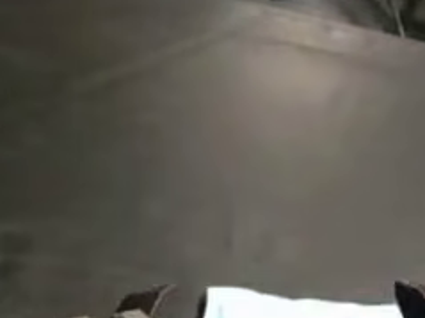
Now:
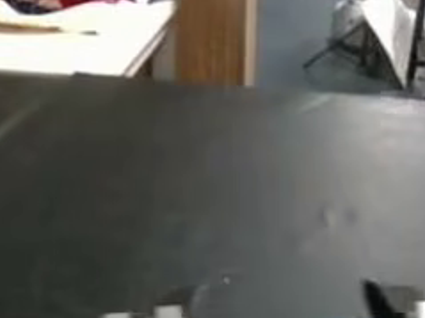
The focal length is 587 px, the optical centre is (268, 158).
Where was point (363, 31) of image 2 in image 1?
out of view
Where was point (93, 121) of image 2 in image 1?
out of view
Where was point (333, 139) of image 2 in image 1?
[260, 82]
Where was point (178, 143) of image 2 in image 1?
[44, 67]
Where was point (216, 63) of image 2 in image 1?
out of view
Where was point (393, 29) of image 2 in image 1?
out of view
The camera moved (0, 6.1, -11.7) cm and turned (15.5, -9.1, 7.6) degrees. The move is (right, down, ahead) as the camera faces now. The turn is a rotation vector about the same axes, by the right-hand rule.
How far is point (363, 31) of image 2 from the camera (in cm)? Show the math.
Same point in image 1: out of view, so can't triangulate
Depth by eye ≈ 348.1 cm
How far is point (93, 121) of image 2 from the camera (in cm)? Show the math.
Same point in image 1: out of view, so can't triangulate
Depth by eye ≈ 45.9 cm
